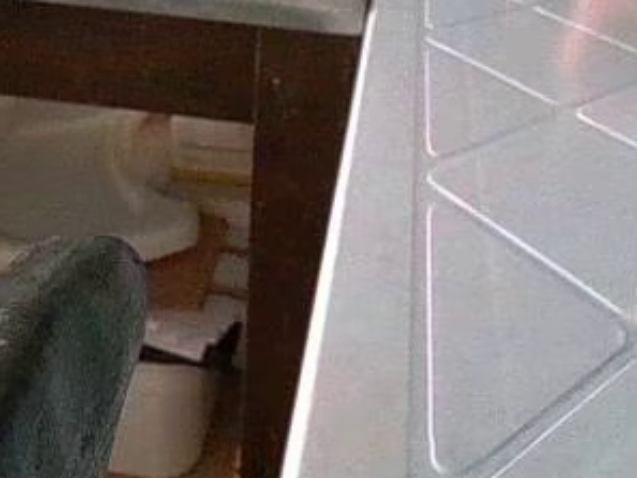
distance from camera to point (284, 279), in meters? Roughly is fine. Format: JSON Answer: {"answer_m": 0.63}
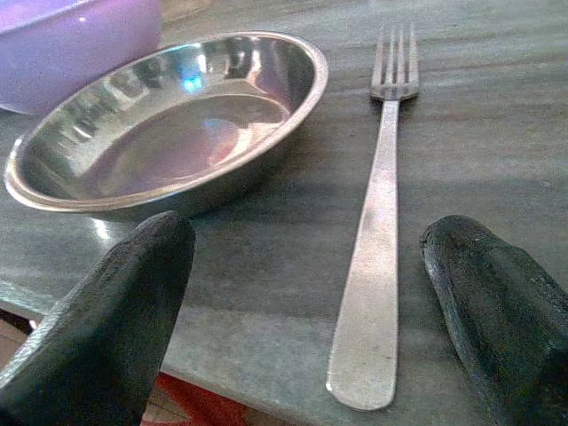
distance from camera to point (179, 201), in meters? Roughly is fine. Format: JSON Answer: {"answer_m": 0.13}
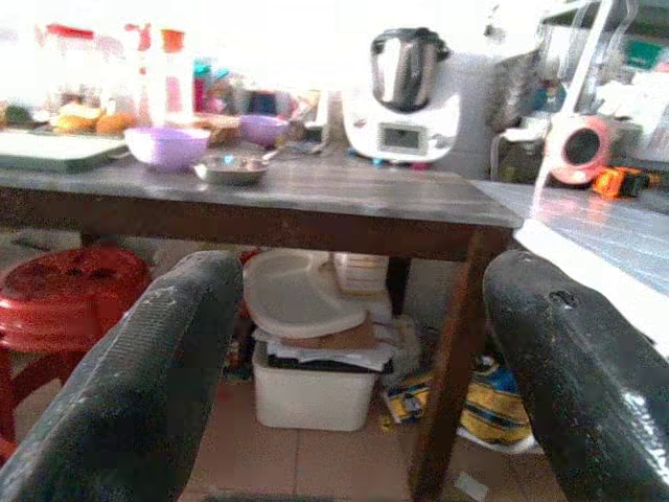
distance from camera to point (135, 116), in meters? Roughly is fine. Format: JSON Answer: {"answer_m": 1.02}
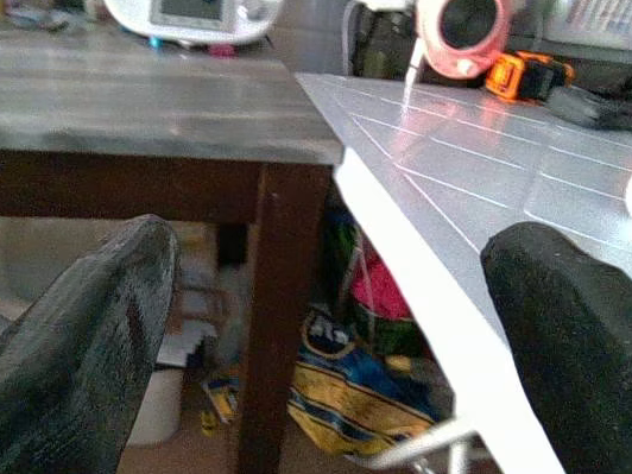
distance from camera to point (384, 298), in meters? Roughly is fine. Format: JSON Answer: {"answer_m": 0.92}
